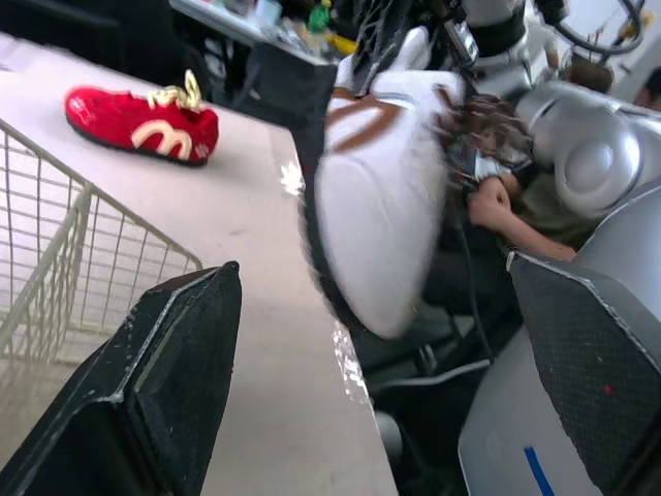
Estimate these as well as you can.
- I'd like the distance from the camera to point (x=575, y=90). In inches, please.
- Point (x=575, y=90) sits about 12.4 inches away.
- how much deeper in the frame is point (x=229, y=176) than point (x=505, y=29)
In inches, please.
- Close to 10.7 inches.
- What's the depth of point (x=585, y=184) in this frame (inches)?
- Depth: 11.6 inches.
